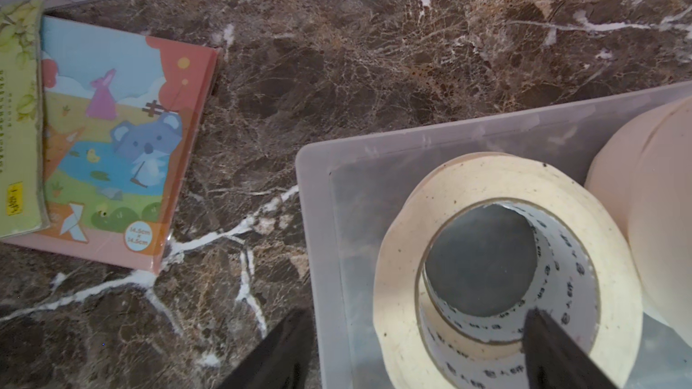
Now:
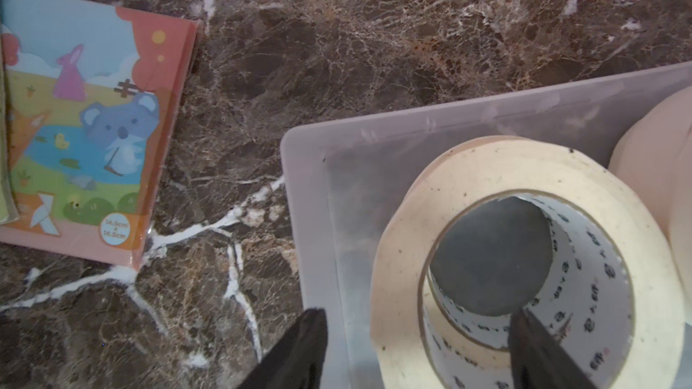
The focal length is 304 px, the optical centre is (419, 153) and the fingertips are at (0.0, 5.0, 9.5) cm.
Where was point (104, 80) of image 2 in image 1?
[133, 101]
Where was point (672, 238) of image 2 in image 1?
[630, 239]
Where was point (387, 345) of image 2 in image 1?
[388, 332]
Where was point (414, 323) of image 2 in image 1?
[412, 313]
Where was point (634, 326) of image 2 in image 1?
[600, 315]
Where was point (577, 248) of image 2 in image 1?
[555, 250]
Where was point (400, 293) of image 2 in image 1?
[399, 287]
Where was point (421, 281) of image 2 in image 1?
[418, 278]
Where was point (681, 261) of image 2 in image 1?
[638, 259]
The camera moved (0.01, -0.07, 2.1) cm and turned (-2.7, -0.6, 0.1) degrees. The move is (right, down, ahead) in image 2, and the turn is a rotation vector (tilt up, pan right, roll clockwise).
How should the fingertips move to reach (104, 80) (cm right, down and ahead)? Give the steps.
Match in image 1: (133, 101)
Lens distortion: small
Without the rotation = (133, 101) rotated by (2.7, 0.6, -0.1) degrees = (136, 87)
Disparity in x = 136 − 104 = 32 px
Pixels from centre = 136 − 419 = -283 px
Depth = (focal length × move right − pixels from centre × move ahead) / disparity = (304 × 0.01 − (-283) × 2.1) / 32 = (3.04 − (-594.3)) / 32 = 597.34 / 32 = 18.7 cm
Right of the camera ≈ -19.4 cm
Down from the camera ≈ -4.2 cm
Offset = (right, down, depth) − fingertips = (-19.4, -4.2, 18.7) − (0.0, 5.0, 9.5) = (-19.4, -9.2, 9.2) cm
Between the fingers? no
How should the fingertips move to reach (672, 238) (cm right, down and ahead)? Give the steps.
Match in image 1: (630, 239)
Lens distortion: small
Without the rotation = (630, 239) rotated by (2.7, 0.6, -0.1) degrees = (632, 224)
Disparity in x = 632 − 672 = -40 px
Pixels from centre = 632 − 419 = 213 px
Depth = (focal length × move right − pixels from centre × move ahead) / disparity = (304 × 0.01 − 213 × 2.1) / (-40) = (3.04 − 447.3) / (-40) = -444.26 / (-40) = 11.1 cm
Right of the camera ≈ 9.3 cm
Down from the camera ≈ 2.9 cm
Offset = (right, down, depth) − fingertips = (9.3, 2.9, 11.1) − (0.0, 5.0, 9.5) = (9.3, -2.1, 1.6) cm
Between the fingers? no
